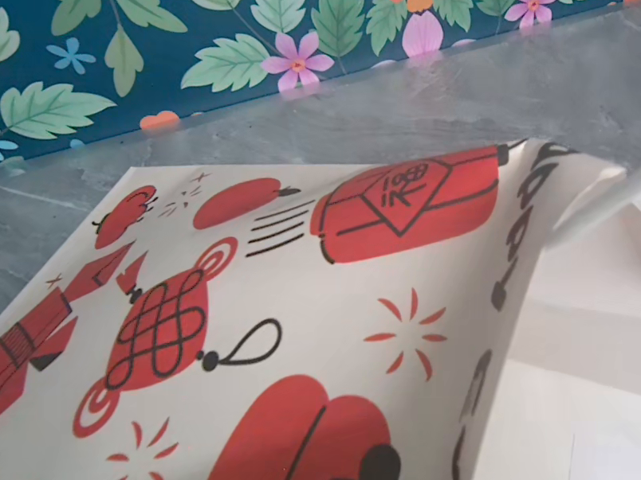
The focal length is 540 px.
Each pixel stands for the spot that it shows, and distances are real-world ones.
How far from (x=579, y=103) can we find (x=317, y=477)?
398mm

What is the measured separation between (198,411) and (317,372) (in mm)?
39

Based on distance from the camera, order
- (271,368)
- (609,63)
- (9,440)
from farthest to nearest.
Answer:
(609,63), (9,440), (271,368)

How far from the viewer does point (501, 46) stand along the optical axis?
483 mm

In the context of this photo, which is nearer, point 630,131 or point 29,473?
point 29,473

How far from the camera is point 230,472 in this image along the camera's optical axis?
147 millimetres

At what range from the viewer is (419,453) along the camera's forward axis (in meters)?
0.12

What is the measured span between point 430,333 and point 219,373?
66 millimetres

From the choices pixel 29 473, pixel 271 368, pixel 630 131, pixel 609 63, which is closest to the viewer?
pixel 271 368

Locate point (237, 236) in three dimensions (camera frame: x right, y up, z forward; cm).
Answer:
(-2.6, 0.2, 20.5)

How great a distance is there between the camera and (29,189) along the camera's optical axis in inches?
19.12

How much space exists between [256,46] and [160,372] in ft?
1.21

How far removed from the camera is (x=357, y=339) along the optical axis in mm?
145

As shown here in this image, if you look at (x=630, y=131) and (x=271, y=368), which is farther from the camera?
(x=630, y=131)

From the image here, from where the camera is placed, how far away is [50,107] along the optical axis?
50.9cm

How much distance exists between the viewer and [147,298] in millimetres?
216

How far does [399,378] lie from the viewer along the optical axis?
0.13m

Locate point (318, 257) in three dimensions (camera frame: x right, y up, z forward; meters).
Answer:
(0.001, -0.005, 0.169)

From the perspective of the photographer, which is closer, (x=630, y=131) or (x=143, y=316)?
(x=143, y=316)

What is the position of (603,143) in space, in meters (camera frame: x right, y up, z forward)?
(0.225, 0.072, 0.388)

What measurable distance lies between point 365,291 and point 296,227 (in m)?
0.04

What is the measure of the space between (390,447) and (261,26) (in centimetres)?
42.8

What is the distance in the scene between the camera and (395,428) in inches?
4.90
